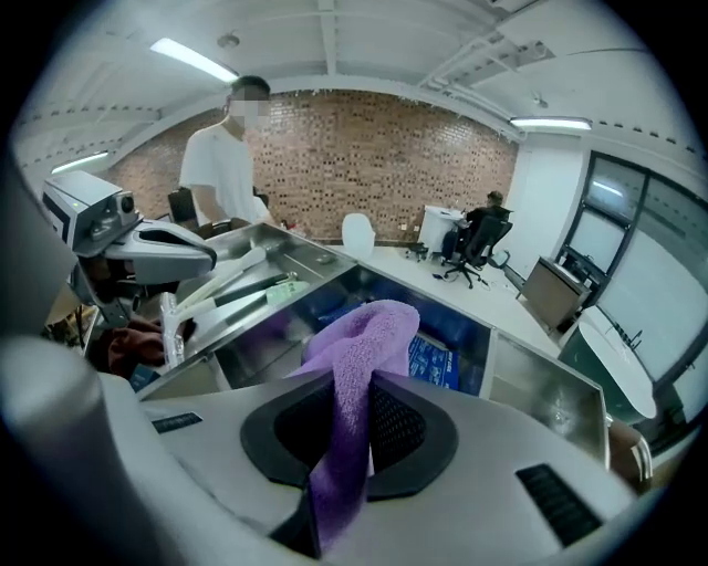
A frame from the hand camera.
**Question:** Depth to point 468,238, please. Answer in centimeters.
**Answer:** 214.1 cm

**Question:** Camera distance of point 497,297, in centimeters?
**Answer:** 224.6 cm

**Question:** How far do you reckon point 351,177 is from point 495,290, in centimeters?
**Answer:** 330.0 cm

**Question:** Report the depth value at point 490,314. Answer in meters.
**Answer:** 1.988 m

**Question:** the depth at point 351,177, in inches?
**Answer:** 108.9 in

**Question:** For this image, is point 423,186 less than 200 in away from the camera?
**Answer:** yes

